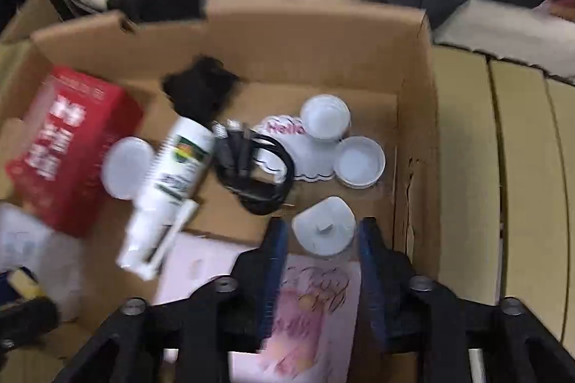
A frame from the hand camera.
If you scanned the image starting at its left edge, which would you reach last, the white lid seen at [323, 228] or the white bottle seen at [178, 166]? The white lid.
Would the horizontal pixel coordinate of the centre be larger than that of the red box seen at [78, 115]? Yes.
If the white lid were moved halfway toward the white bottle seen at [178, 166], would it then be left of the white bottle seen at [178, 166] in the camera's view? No.
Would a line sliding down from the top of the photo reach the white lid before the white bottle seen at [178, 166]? No.
